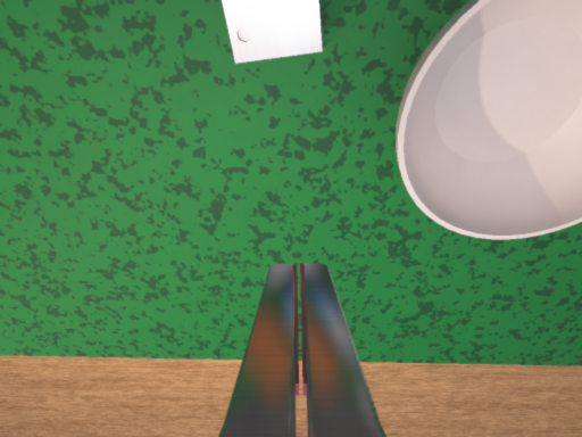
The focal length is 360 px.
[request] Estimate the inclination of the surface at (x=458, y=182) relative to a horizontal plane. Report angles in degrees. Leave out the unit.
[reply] 43
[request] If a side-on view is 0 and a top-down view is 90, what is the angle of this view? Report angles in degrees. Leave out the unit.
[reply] 54
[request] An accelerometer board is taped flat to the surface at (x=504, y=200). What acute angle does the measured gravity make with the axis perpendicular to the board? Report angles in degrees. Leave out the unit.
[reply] 53
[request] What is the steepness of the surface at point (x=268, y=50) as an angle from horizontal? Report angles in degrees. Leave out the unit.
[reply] 0
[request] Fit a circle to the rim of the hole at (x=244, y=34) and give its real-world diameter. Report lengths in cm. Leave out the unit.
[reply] 0.9
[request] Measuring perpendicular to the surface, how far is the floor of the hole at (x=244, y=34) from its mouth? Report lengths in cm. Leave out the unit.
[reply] 0.4
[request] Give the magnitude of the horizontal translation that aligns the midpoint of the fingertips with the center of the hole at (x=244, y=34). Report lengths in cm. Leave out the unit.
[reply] 4.5
